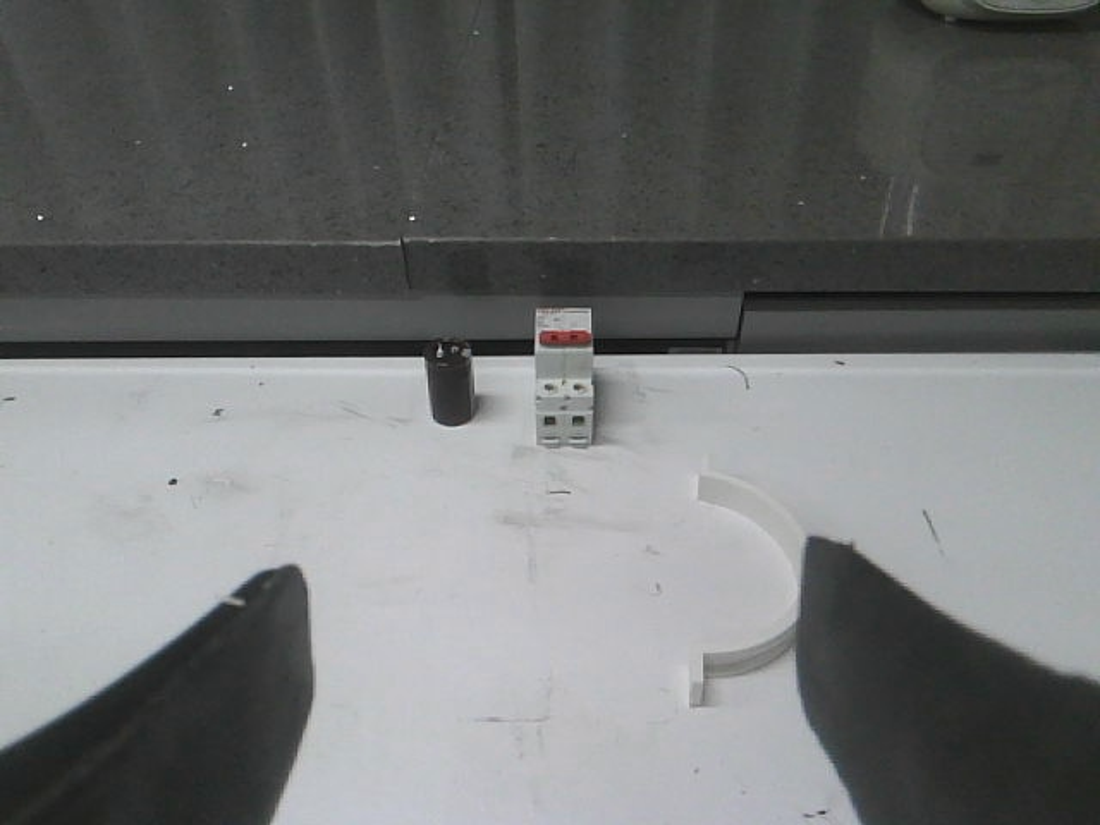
[INFO] the breaker length estimate: 8.4 centimeters
[INFO] the breaker distance from lens: 50.3 centimeters
[INFO] the breaker grasp width: 3.3 centimeters
